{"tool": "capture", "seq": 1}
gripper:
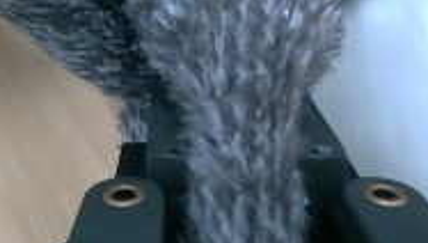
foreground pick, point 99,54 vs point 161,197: point 161,197
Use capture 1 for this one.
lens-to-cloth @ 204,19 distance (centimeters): 7.7
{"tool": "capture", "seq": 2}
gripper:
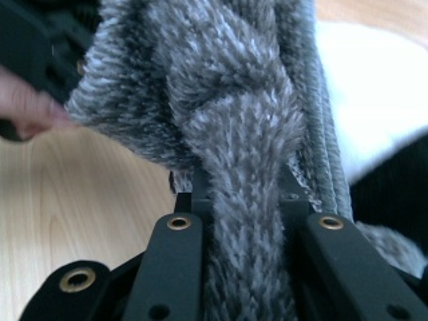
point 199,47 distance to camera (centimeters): 7.7
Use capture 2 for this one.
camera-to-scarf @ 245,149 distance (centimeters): 7.7
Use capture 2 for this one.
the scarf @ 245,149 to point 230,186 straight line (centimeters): 1.1
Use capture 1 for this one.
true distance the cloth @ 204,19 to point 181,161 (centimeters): 2.2
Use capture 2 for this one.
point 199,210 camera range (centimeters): 8.0
